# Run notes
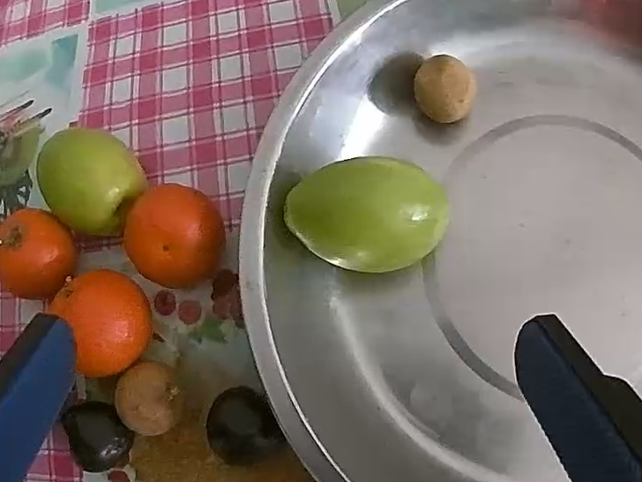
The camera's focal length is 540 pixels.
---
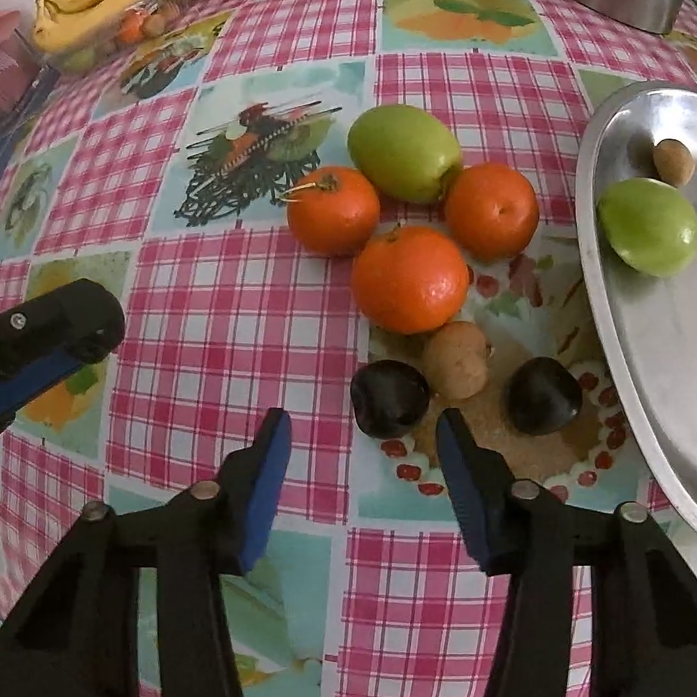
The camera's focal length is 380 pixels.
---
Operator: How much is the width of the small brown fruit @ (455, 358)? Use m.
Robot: approx. 0.024 m
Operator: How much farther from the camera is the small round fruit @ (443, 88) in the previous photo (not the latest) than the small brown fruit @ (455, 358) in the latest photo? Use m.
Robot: 0.078 m
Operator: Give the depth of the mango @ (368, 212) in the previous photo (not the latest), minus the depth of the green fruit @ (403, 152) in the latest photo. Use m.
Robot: 0.033 m
